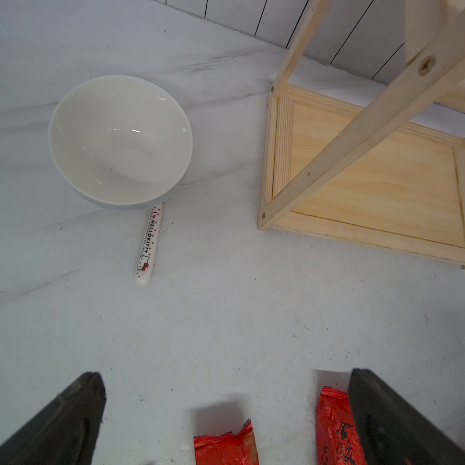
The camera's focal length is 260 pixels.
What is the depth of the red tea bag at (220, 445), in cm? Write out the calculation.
Actual size: about 5.3 cm
Edge pixels: (194, 449), (255, 442)
Size in the image = sqrt((255 - 194)^2 + (449 - 442)^2) = 61 px
Depth = focal length * actual size / size in the image = 260 * 5.3 / 61 = 22.6 cm
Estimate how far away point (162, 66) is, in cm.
32.6
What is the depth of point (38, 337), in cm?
23.3
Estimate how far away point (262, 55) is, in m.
0.363
